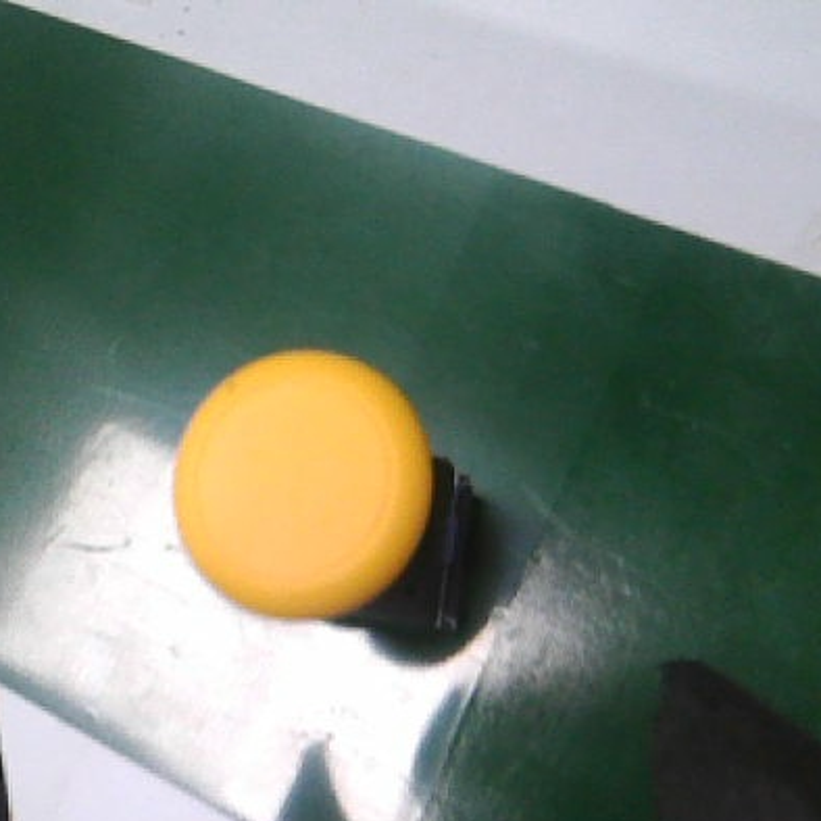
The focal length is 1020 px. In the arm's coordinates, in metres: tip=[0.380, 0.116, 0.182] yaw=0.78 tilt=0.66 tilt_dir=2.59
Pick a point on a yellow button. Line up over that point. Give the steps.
Yellow button: at (305, 459)
Spot straight below the gripper: (430, 763)
Error right in the image ≈ -0.007 m
Error up in the image ≈ 0.040 m
Image right, in the arm's axes = (cos(yaw), sin(yaw)) = (cos(0.78), sin(0.78)) = (0.711, 0.703)
Image up, in the arm's axes = (-sin(yaw), cos(yaw)) = (-0.703, 0.711)
Move = error right × image right + error up × image up = -0.007 × (0.711, 0.703) + 0.040 × (-0.703, 0.711) = (-0.033, 0.024) m
Target = tip + move = (0.380, 0.116) + (-0.033, 0.024) = (0.347, 0.140) m
Distance to move = √((-0.033)² + 0.024²) = 0.041 m
Lined up before moving (within 0.02 m)? 0.041 ≥ 0.02, so no
